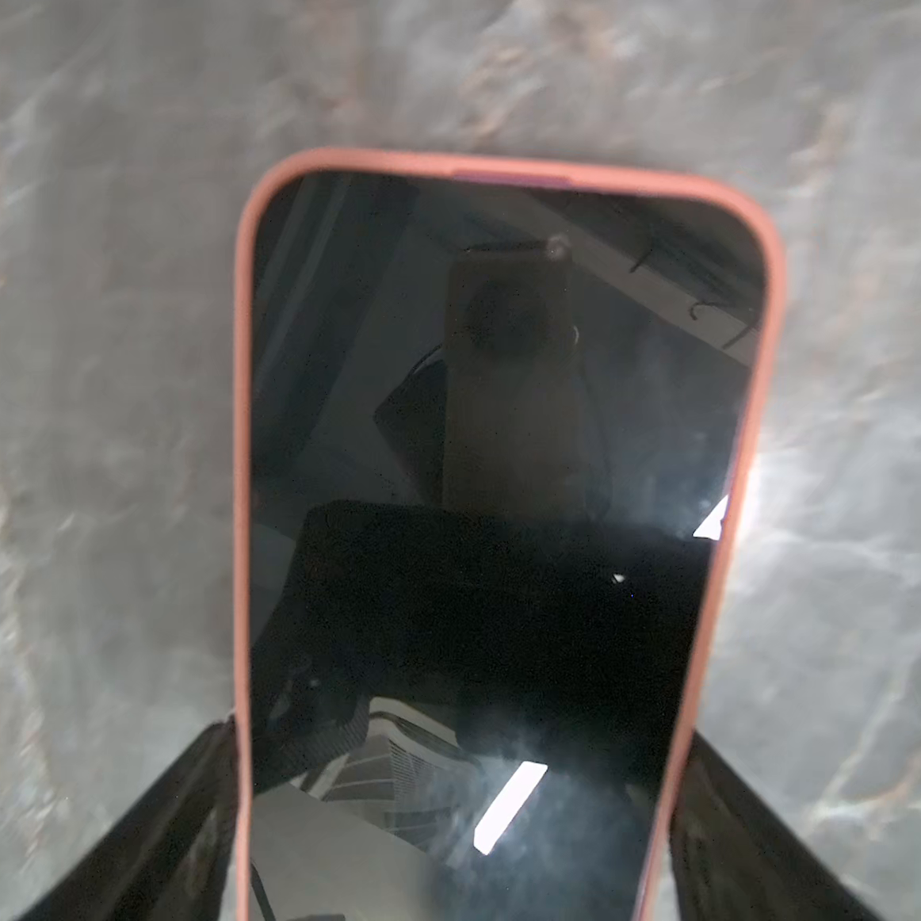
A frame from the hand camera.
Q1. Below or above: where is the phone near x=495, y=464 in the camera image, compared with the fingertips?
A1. Above.

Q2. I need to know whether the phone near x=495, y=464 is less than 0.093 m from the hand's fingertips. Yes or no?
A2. Yes.

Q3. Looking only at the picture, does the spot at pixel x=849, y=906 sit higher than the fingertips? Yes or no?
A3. No.

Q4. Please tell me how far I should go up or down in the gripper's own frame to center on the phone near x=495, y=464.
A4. Up by 0.046 m.

